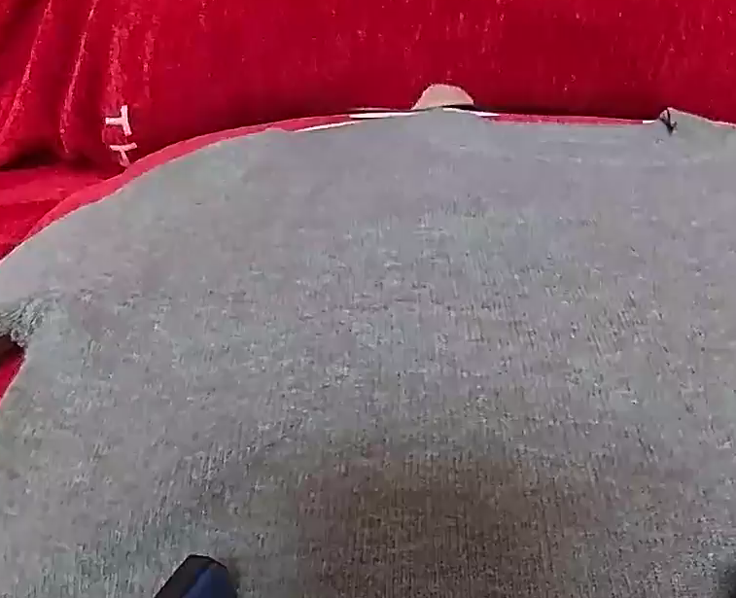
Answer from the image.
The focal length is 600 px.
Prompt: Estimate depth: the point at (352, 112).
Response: 404 mm

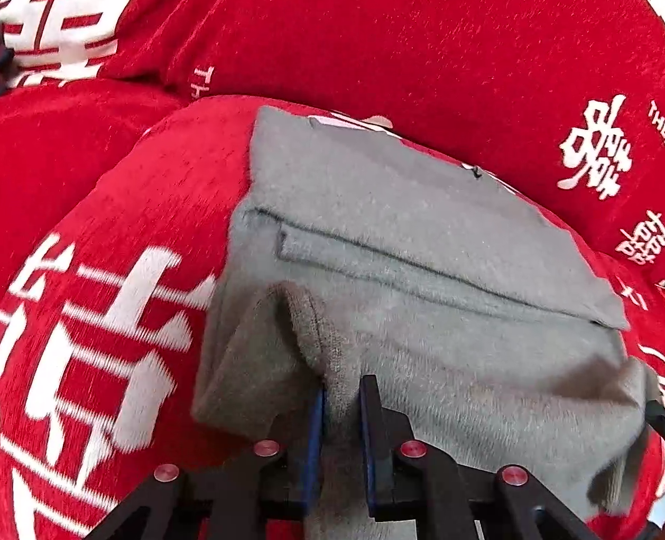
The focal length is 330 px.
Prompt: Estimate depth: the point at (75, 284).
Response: 147 mm

